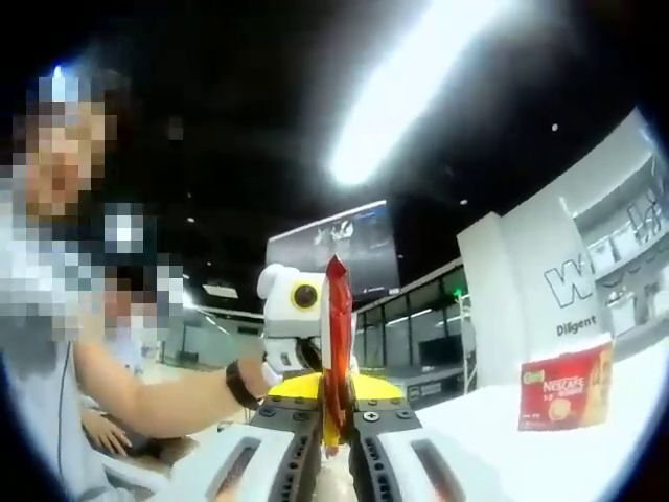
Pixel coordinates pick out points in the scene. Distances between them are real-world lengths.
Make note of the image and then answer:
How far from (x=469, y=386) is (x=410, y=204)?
2295 millimetres

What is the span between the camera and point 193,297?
4714 millimetres

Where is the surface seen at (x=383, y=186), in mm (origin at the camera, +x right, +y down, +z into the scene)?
(502, -901, 2200)

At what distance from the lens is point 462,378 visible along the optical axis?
205.2cm

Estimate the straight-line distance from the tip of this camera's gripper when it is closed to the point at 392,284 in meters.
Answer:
0.560

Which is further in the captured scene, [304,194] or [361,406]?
[304,194]

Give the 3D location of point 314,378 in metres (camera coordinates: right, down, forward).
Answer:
(-0.011, 0.053, 0.100)

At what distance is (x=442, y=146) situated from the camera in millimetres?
1685

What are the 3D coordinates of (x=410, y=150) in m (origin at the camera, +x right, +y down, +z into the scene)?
(0.700, -1.143, 1.776)

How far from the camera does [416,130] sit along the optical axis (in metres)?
1.585

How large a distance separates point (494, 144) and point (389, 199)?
4.512 feet

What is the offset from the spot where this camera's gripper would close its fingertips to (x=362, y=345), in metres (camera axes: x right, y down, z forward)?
(0.642, 1.805, 5.159)

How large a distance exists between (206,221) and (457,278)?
4.068 meters

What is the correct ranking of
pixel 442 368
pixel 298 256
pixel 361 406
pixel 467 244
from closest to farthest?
1. pixel 361 406
2. pixel 298 256
3. pixel 442 368
4. pixel 467 244

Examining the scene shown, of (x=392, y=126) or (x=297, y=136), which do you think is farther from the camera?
(x=297, y=136)

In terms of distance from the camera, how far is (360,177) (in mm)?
1968

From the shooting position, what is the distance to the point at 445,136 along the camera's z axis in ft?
5.186

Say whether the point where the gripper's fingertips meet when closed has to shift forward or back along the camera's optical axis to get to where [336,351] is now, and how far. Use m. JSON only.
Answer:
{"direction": "back", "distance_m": 0.033}

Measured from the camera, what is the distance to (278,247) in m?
0.986

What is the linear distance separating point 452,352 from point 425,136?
3.160m

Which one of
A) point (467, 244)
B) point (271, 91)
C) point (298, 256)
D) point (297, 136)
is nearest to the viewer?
point (298, 256)

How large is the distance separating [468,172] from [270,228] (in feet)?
8.357

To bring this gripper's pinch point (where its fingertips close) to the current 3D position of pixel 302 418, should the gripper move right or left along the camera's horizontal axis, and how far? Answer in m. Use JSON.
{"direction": "left", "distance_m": 0.024}

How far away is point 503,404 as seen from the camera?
0.486 metres

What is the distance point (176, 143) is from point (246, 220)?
1.401 m

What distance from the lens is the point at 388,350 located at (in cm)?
459.0

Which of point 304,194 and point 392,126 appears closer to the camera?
point 392,126
